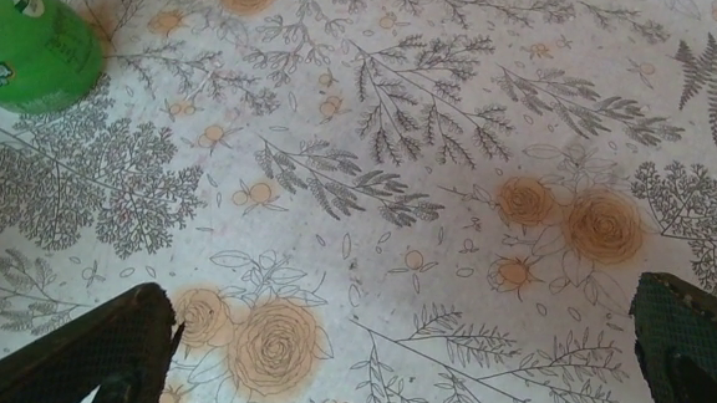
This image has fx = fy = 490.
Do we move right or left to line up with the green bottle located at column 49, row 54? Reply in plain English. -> The green bottle located at column 49, row 54 lies to the gripper's left.
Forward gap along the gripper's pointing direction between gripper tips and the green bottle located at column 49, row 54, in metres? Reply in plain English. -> Along the tool axis, the green bottle located at column 49, row 54 sits beyond the tool tip by 0.175m.
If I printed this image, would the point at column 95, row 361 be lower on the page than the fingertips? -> Yes.
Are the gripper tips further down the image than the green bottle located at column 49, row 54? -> Yes.
